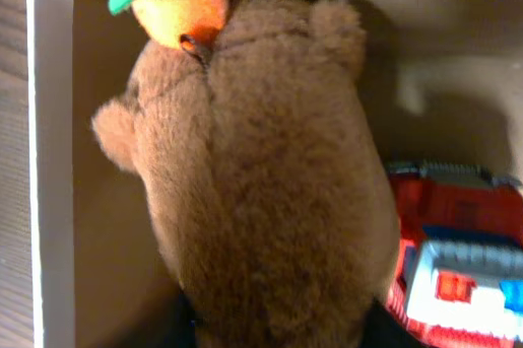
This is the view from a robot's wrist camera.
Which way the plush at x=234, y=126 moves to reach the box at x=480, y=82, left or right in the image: right.
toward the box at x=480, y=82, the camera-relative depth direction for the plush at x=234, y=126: farther
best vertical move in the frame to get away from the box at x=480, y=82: down
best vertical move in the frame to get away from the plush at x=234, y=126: down
